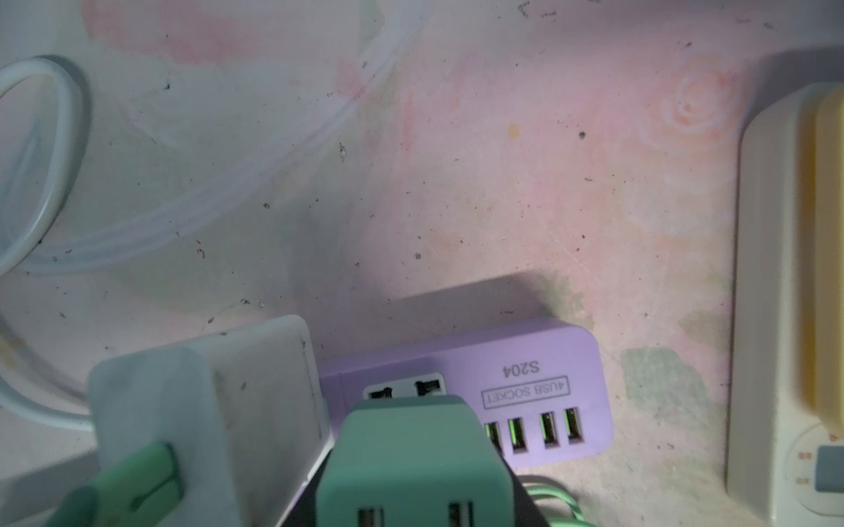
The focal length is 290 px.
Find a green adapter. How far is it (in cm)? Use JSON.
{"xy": [414, 467], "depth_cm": 6.2}
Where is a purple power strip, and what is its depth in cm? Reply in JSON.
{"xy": [523, 370], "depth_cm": 11.6}
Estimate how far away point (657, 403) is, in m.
0.140
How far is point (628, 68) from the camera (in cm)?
13.8
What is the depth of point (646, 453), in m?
0.141
